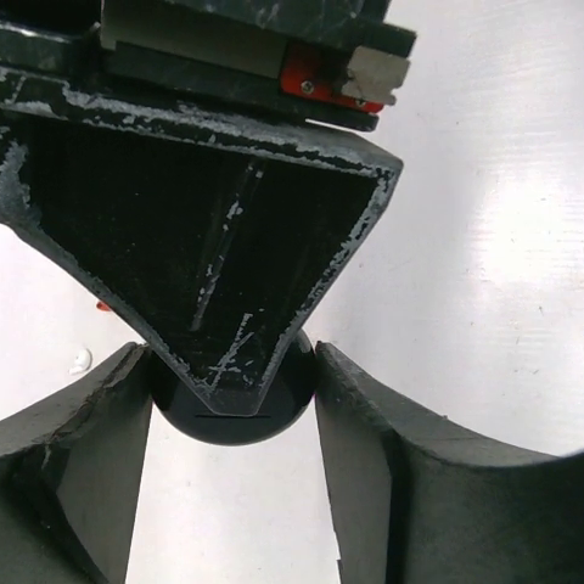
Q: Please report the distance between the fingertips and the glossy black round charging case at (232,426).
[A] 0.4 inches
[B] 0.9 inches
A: [B]
